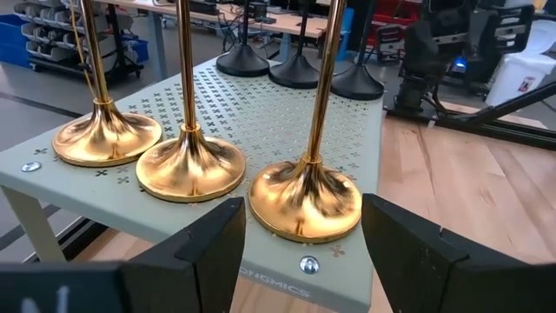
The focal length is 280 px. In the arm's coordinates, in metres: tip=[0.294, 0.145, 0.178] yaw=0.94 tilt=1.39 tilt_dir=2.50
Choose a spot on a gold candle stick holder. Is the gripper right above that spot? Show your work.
Gold candle stick holder: at (102, 140)
Spot straight below the gripper: (296, 270)
Offset right in the picture ≈ -0.122 m
Offset up in the picture ≈ 0.073 m
Picture right, in the arm's axes = (cos(yaw), sin(yaw)) = (cos(0.94), sin(0.94)) = (0.590, 0.808)
Picture up, in the arm's axes = (-sin(yaw), cos(yaw)) = (-0.808, 0.590)
Move = offset right × picture right + offset up × picture up = -0.122 × (0.590, 0.808) + 0.073 × (-0.808, 0.590) = (-0.131, -0.056) m
New position = tip + move = (0.294, 0.145) + (-0.131, -0.056) = (0.163, 0.089) m
Distance to move = √((-0.131)² + (-0.056)²) = 0.142 m
Lined up (within 0.02 m)? 0.142 ≥ 0.02, so no
